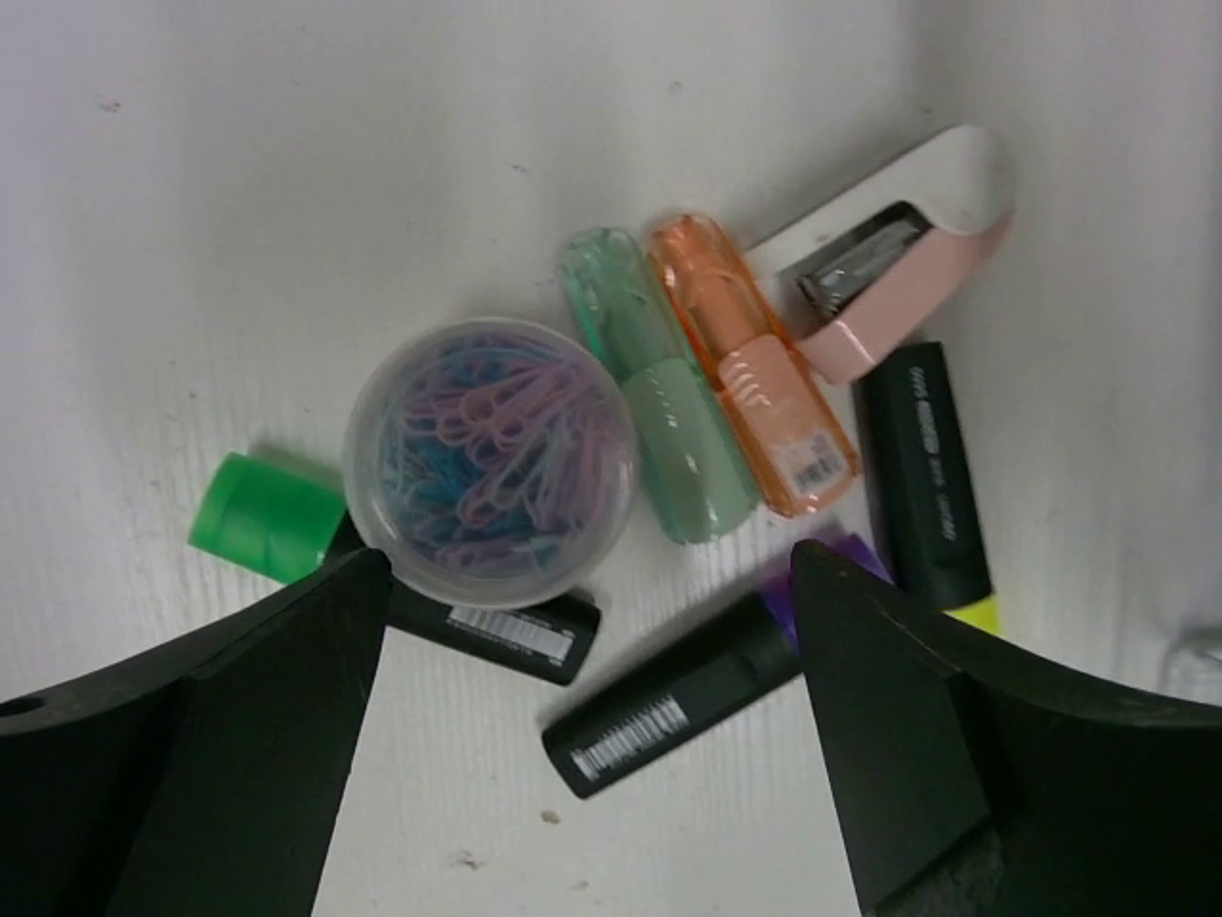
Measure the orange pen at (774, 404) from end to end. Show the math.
Physical size ~ 8.4 cm
Edges: (680, 216), (825, 506)
Size in the image = sqrt((825 - 680)**2 + (506 - 216)**2) = 324 px
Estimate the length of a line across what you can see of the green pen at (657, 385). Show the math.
Physical size ~ 8.5 cm
Edges: (592, 229), (720, 534)
Size in the image = sqrt((720 - 592)**2 + (534 - 229)**2) = 331 px
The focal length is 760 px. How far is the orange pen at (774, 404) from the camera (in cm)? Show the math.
Distance = focal length * physical size / size in the image = 760 * 8.4 / 324 = 19.7 cm
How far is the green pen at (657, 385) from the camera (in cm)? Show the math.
Distance = focal length * physical size / size in the image = 760 * 8.5 / 331 = 19.5 cm
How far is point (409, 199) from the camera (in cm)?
19.1
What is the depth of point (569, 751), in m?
0.20
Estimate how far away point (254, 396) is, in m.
0.19
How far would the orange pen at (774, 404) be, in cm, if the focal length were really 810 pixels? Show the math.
Distance = focal length * physical size / size in the image = 810 * 8.4 / 324 = 21.0 cm
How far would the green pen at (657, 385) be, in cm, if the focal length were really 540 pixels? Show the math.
Distance = focal length * physical size / size in the image = 540 * 8.5 / 331 = 13.9 cm
